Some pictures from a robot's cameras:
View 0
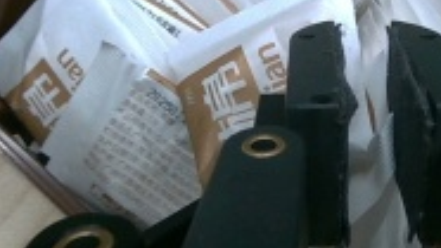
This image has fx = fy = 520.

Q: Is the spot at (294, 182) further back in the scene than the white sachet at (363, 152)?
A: No.
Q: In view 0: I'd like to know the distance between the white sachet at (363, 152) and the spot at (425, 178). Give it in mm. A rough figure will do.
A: Approx. 25 millimetres.
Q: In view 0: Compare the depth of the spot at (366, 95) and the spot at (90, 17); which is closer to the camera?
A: The spot at (366, 95).
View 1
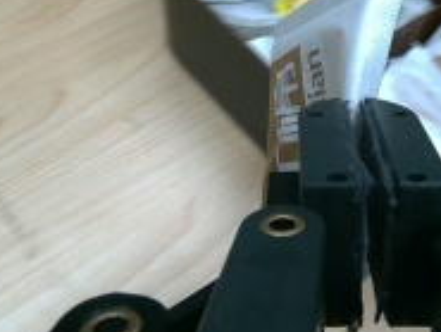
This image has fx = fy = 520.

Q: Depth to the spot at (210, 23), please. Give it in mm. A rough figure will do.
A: Approx. 245 millimetres.
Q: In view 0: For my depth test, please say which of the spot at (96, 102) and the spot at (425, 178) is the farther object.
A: The spot at (96, 102).
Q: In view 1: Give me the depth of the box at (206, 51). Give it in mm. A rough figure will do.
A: Approx. 267 millimetres.
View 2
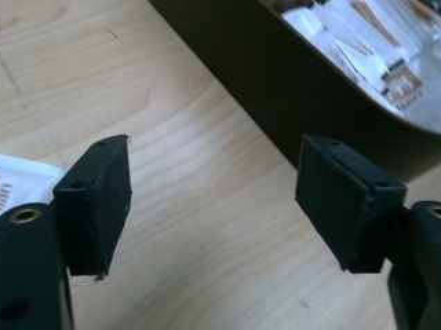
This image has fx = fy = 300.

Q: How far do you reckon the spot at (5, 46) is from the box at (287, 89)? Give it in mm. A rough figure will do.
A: Approx. 175 millimetres.
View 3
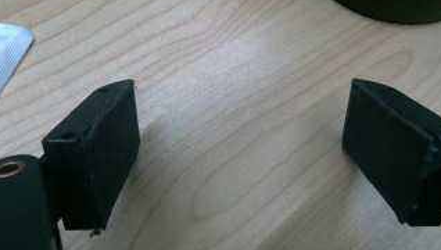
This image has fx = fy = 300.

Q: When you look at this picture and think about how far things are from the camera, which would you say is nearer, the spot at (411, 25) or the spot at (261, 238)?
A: The spot at (261, 238).
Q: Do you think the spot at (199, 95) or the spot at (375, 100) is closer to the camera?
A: The spot at (375, 100).
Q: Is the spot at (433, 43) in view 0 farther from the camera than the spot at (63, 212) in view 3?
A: Yes.
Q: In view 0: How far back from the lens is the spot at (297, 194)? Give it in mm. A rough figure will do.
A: Approx. 66 millimetres.
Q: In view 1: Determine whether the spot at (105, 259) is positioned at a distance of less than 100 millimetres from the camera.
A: No.
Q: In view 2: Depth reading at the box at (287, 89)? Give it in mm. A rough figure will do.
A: Approx. 156 millimetres.
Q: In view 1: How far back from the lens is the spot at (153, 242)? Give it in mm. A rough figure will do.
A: Approx. 245 millimetres.
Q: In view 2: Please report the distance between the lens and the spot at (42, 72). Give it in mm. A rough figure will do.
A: Approx. 173 millimetres.
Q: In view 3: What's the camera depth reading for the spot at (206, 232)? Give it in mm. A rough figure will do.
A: Approx. 92 millimetres.
